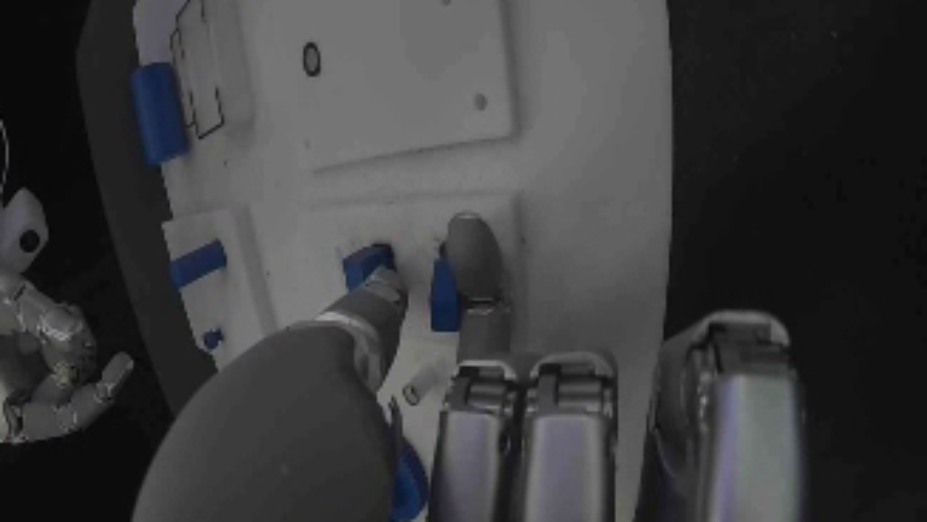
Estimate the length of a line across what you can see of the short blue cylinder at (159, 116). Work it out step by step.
Physical size ≈ 5.7 cm
Edge pixels: (150, 63), (167, 156)
Size in pixels = sqrt((167 - 150)^2 + (156 - 63)^2) = 95 px
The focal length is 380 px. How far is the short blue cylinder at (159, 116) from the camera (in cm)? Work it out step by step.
Depth = focal length * physical size / size in pixels = 380 * 5.7 / 95 = 22.8 cm
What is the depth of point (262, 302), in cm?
24.3
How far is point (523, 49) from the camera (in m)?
0.106
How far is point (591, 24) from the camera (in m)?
0.091
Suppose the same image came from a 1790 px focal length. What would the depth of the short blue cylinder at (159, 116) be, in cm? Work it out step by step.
Depth = focal length * physical size / size in pixels = 1790 * 5.7 / 95 = 107.4 cm
